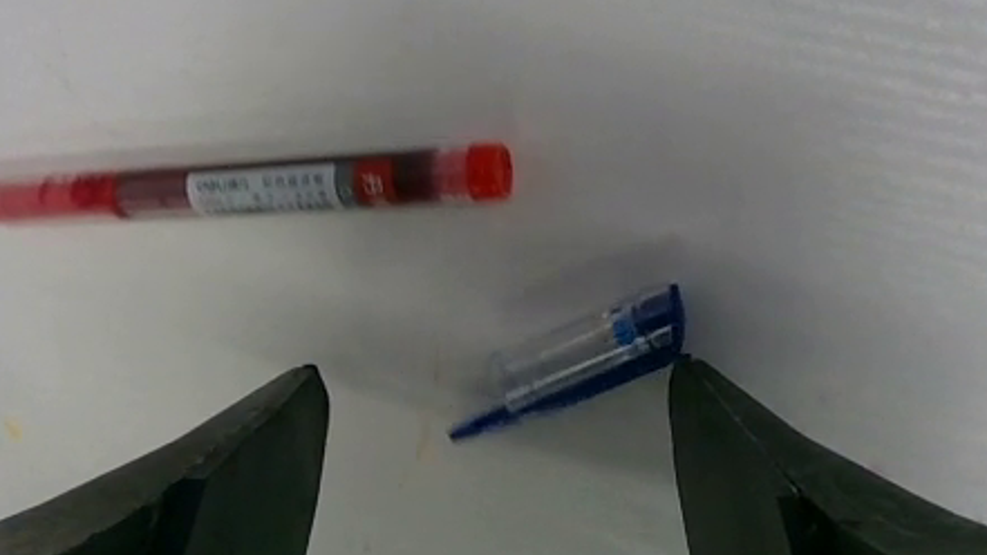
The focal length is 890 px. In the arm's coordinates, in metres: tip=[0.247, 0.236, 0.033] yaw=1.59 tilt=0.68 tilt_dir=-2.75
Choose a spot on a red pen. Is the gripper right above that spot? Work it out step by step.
Red pen: pixel (475, 173)
Spot straight below the gripper: (514, 365)
Error right in the image ≈ -0.003 m
Error up in the image ≈ 0.036 m
Image right, in the arm's axes = (cos(yaw), sin(yaw)) = (cos(1.59), sin(1.59)) = (-0.019, 1.000)
Image up, in the arm's axes = (-sin(yaw), cos(yaw)) = (-1.000, -0.019)
Move = error right × image right + error up × image up = -0.003 × (-0.019, 1.000) + 0.036 × (-1.000, -0.019) = (-0.036, -0.004) m
New position = tip + move = (0.247, 0.236) + (-0.036, -0.004) = (0.211, 0.232) m
Length of the move = √((-0.036)² + (-0.004)²) = 0.036 m
Lined up (within 0.02 m)? 0.036 ≥ 0.02, so no
